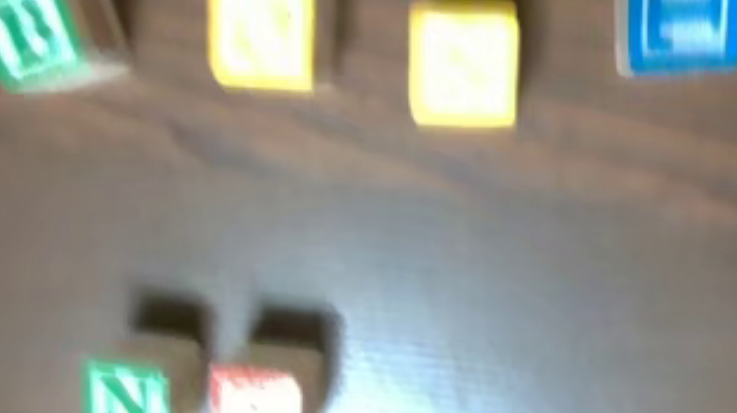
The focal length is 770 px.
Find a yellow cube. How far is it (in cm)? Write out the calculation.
Pixel: (464, 29)
Edges: (412, 62), (518, 62)
Size in the image = 518 - 412 = 106 px
Real size ~ 3.0 cm
Depth = focal length * real size / size in the image = 770 * 3.0 / 106 = 21.8 cm
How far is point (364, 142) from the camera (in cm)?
25.7
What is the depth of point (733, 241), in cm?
25.1
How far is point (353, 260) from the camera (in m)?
0.269
